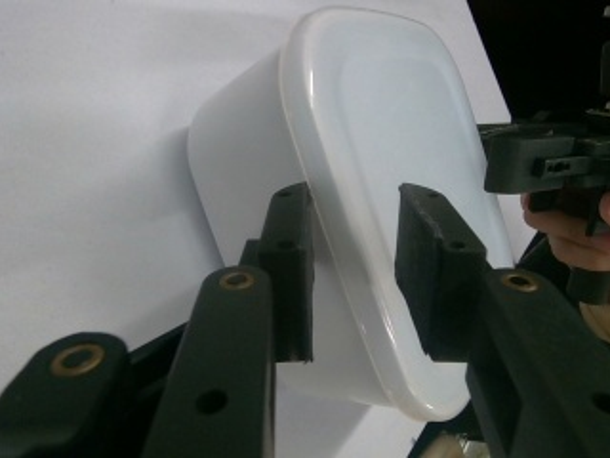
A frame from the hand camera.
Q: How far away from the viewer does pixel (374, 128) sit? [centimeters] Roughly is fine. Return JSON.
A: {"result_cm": 12}
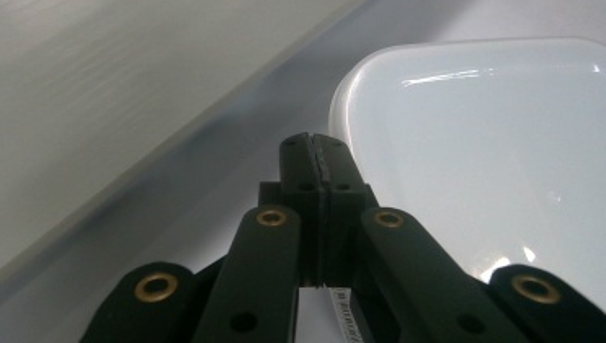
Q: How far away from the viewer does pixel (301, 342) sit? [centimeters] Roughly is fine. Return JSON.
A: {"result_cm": 14}
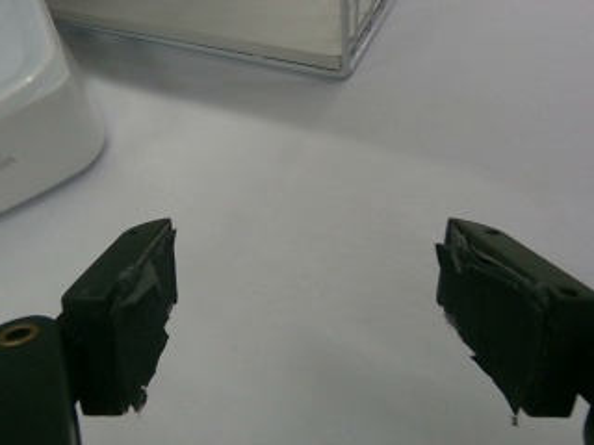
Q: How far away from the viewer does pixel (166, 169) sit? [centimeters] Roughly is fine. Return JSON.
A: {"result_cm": 22}
